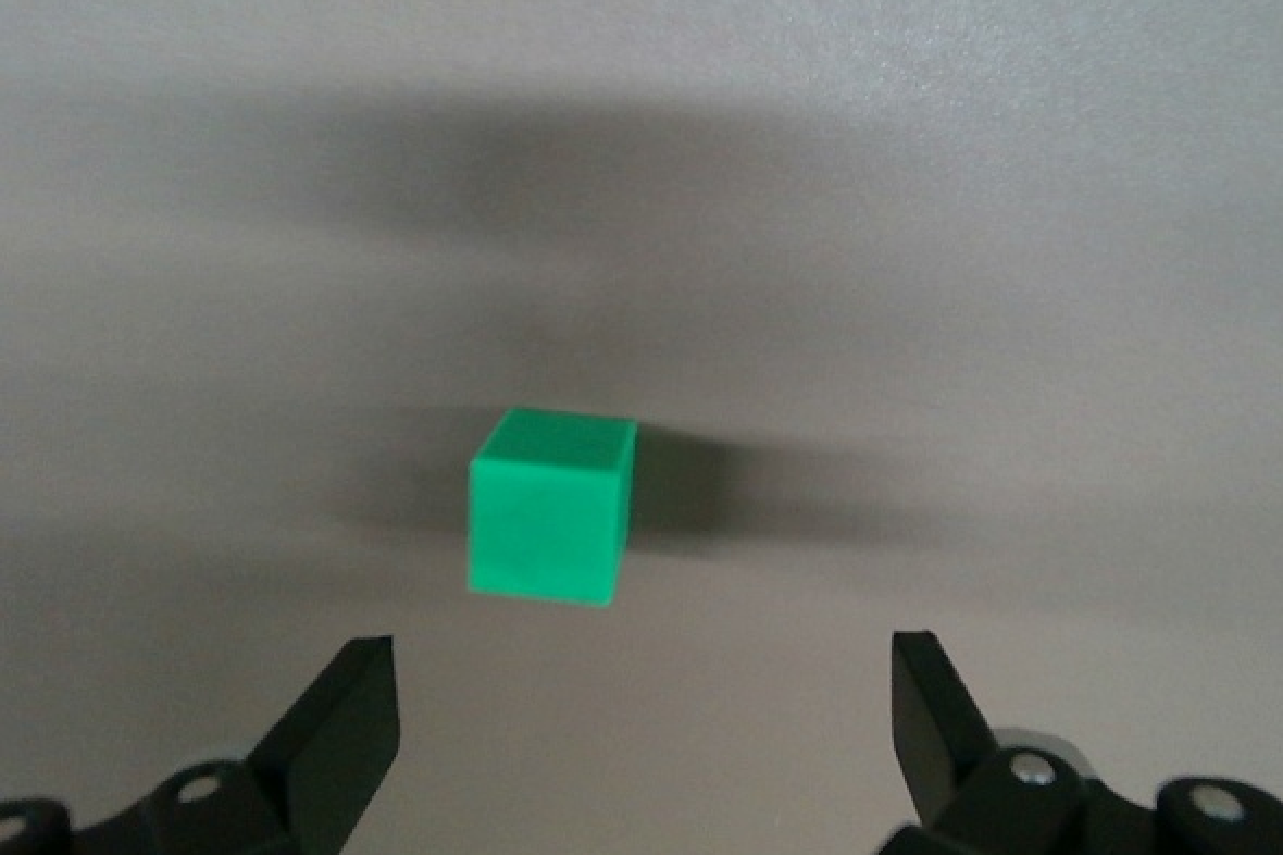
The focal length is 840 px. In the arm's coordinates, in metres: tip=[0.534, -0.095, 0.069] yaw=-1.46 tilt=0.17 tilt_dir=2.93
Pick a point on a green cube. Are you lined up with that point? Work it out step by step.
Green cube: at (553, 505)
Where the gripper would land: (672, 491)
Gap right in the image ≈ -0.025 m
Gap up in the image ≈ 0.013 m
Image right, in the arm's axes = (cos(yaw), sin(yaw)) = (cos(-1.46), sin(-1.46)) = (0.111, -0.994)
Image up, in the arm's axes = (-sin(yaw), cos(yaw)) = (0.994, 0.111)
Move = gap right · image right + gap up · image up = -0.025 · (0.111, -0.994) + 0.013 · (0.994, 0.111) = (0.010, 0.026) m
Goal = tip + move = (0.534, -0.095) + (0.010, 0.026) = (0.544, -0.069) m
Length of the move = √(0.010² + 0.026²) = 0.028 m
Lined up (within 0.02 m)? 0.028 ≥ 0.02, so no
